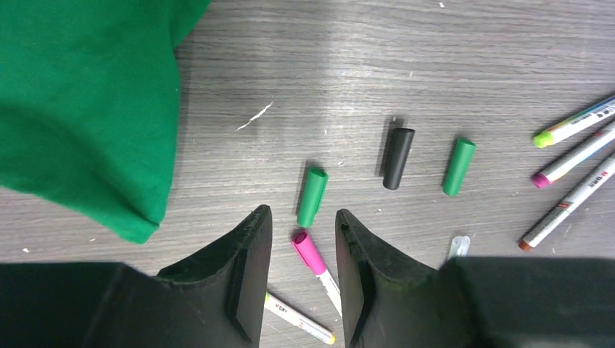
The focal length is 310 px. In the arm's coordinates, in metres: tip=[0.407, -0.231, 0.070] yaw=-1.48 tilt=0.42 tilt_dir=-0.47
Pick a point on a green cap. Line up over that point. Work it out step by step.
Green cap: at (317, 180)
Spot straight below the gripper: (284, 166)
Error right in the image ≈ 0.017 m
Error up in the image ≈ -0.007 m
Image right, in the arm's axes = (cos(yaw), sin(yaw)) = (cos(-1.48), sin(-1.48)) = (0.091, -0.996)
Image up, in the arm's axes = (-sin(yaw), cos(yaw)) = (0.996, 0.091)
Move = error right × image right + error up × image up = 0.017 × (0.091, -0.996) + (-0.007) × (0.996, 0.091) = (-0.005, -0.018) m
Goal = tip + move = (0.407, -0.231) + (-0.005, -0.018) = (0.402, -0.249) m
Distance to move = √((-0.005)² + (-0.018)²) = 0.019 m
Lined up before moving (within 0.02 m)? 0.019 < 0.02, so yes
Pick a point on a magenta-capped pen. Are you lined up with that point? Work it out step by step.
Magenta-capped pen: at (304, 246)
Spot straight below the gripper: (284, 166)
Error right in the image ≈ 0.010 m
Error up in the image ≈ -0.059 m
Image right, in the arm's axes = (cos(yaw), sin(yaw)) = (cos(-1.48), sin(-1.48)) = (0.091, -0.996)
Image up, in the arm's axes = (-sin(yaw), cos(yaw)) = (0.996, 0.091)
Move = error right × image right + error up × image up = 0.010 × (0.091, -0.996) + (-0.059) × (0.996, 0.091) = (-0.058, -0.015) m
Goal = tip + move = (0.407, -0.231) + (-0.058, -0.015) = (0.349, -0.246) m
Distance to move = √((-0.058)² + (-0.015)²) = 0.060 m
Lined up (within 0.02 m)? 0.060 ≥ 0.02, so no
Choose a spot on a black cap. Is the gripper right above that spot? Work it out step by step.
Black cap: at (402, 135)
Spot straight below the gripper: (284, 166)
Error right in the image ≈ 0.068 m
Error up in the image ≈ 0.020 m
Image right, in the arm's axes = (cos(yaw), sin(yaw)) = (cos(-1.48), sin(-1.48)) = (0.091, -0.996)
Image up, in the arm's axes = (-sin(yaw), cos(yaw)) = (0.996, 0.091)
Move = error right × image right + error up × image up = 0.068 × (0.091, -0.996) + 0.020 × (0.996, 0.091) = (0.026, -0.066) m
Goal = tip + move = (0.407, -0.231) + (0.026, -0.066) = (0.433, -0.297) m
Distance to move = √(0.026² + (-0.066)²) = 0.071 m
Lined up (within 0.02 m)? 0.071 ≥ 0.02, so no
